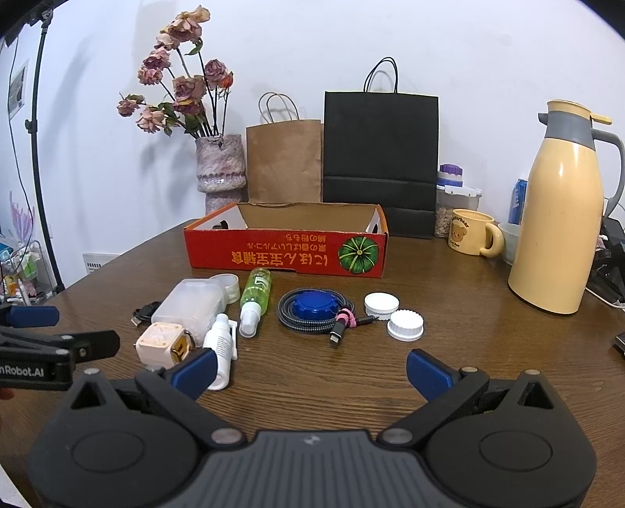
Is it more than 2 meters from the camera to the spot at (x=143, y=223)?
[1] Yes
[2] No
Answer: [2]
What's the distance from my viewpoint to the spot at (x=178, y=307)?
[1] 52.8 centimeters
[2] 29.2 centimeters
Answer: [2]
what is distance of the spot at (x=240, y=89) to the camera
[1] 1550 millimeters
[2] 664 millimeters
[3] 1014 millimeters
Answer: [2]
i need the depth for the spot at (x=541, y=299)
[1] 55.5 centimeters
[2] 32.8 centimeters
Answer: [2]
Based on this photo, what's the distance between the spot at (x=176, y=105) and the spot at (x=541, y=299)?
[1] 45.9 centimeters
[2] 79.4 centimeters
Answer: [2]
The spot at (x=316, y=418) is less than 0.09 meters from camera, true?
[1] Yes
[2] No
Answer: [2]
